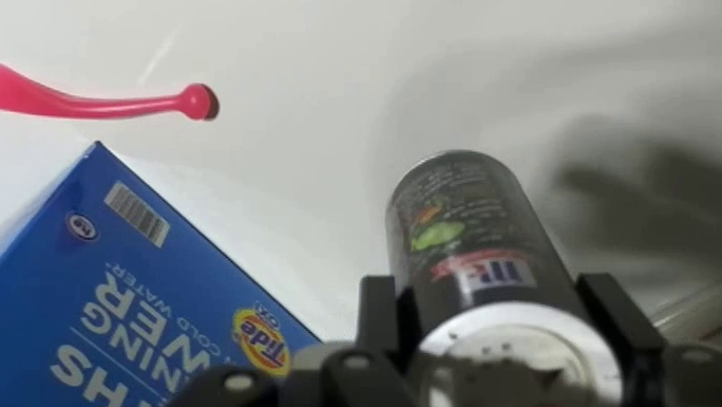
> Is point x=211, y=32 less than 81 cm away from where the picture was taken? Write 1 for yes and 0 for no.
1
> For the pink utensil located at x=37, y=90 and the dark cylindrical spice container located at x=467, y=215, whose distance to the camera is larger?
pink utensil
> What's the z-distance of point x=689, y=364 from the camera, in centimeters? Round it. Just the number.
13
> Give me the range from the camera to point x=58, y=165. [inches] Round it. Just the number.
18
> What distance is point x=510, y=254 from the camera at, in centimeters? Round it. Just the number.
16
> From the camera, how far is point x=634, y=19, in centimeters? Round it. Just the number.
40
